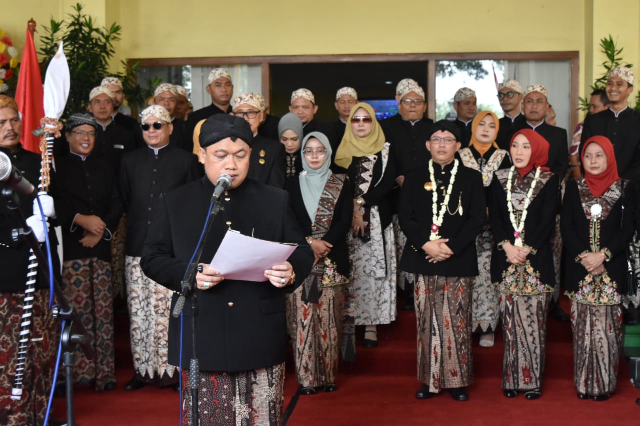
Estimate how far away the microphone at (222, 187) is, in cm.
243.6
